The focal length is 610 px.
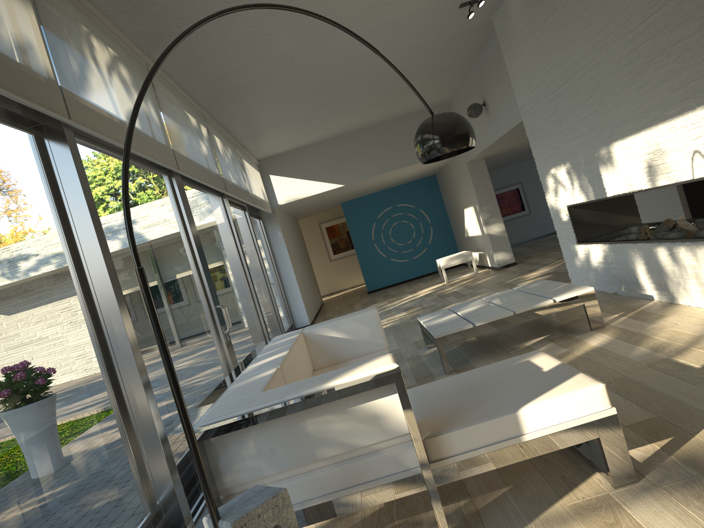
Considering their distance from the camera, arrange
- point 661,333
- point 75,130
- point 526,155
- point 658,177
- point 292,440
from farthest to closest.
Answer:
1. point 526,155
2. point 658,177
3. point 661,333
4. point 75,130
5. point 292,440

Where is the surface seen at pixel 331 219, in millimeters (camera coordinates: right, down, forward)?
(-595, -1070, 17880)

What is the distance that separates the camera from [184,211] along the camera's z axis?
4784mm

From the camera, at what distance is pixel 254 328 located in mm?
6310

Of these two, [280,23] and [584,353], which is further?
[280,23]

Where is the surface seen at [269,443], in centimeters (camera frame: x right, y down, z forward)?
(-29, 66, 215)

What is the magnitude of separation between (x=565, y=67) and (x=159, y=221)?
3.56 m

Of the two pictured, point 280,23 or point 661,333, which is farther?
point 280,23

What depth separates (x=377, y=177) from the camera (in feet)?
35.6

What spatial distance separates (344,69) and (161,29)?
2.72m

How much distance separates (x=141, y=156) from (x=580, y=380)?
3.03m

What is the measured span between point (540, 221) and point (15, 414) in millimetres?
14326

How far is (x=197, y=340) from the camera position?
423 centimetres

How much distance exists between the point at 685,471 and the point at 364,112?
787cm

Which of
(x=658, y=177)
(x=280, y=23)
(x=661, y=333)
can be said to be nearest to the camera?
(x=661, y=333)

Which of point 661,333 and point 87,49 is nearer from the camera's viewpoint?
point 87,49

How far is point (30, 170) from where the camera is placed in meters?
2.78

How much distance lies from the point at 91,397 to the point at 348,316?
6.19 feet

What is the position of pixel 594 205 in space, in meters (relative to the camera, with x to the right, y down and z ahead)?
(2.44, -0.51, 6.13)

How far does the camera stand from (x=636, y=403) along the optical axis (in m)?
2.87

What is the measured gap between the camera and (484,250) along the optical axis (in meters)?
11.3

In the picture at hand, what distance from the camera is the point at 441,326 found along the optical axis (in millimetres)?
4757

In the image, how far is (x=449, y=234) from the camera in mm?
14061
